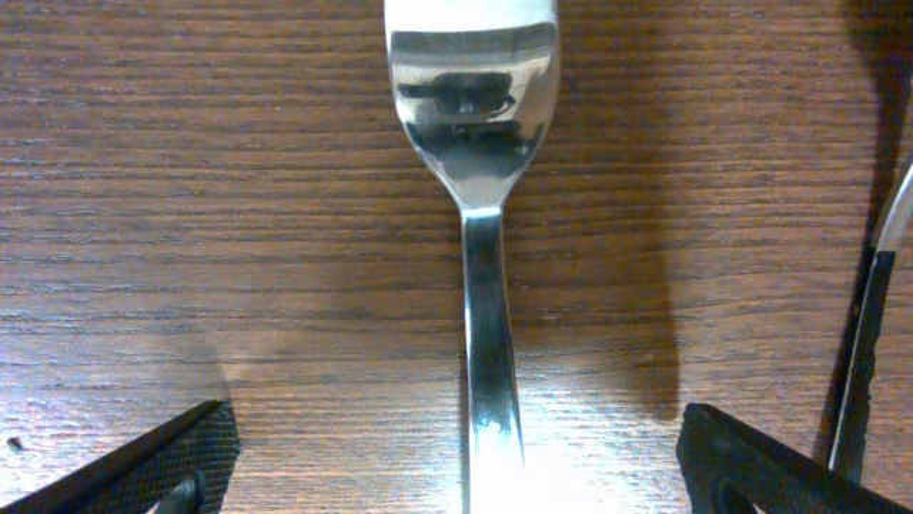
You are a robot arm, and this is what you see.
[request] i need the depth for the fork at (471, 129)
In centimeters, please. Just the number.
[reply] 7
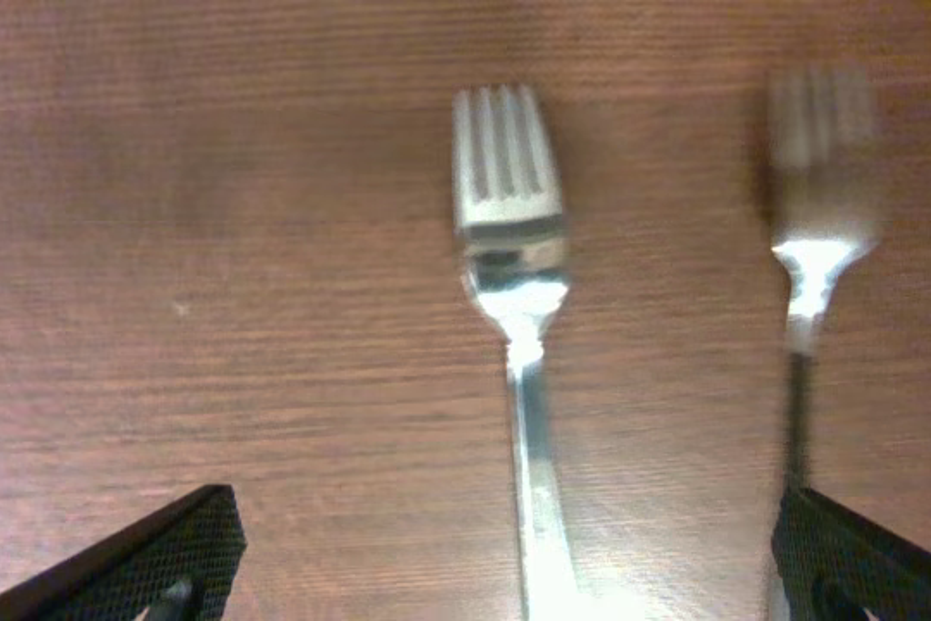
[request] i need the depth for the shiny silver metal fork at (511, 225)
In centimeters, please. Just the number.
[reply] 14
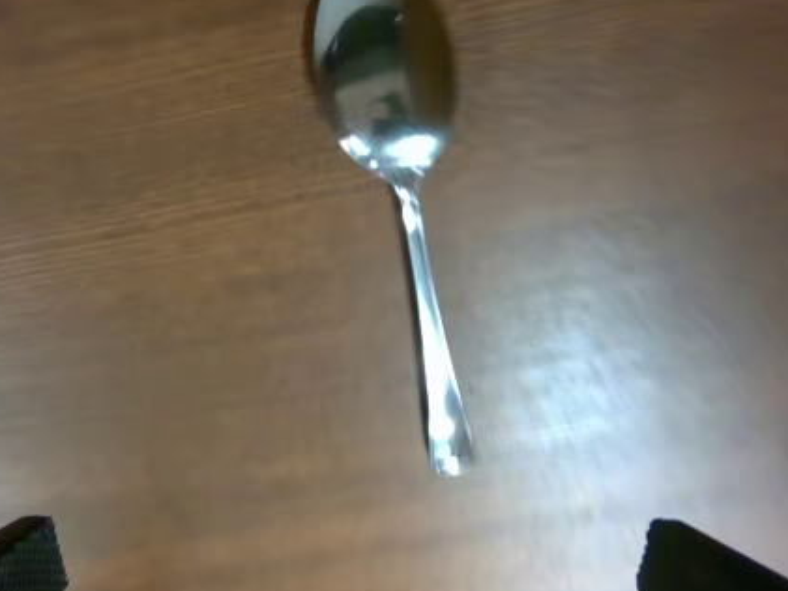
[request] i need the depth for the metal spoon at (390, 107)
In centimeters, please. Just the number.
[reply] 18
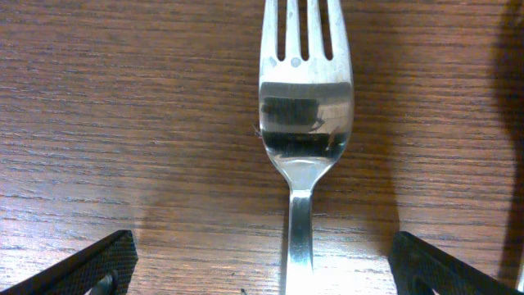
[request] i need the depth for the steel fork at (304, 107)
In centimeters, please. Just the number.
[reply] 8
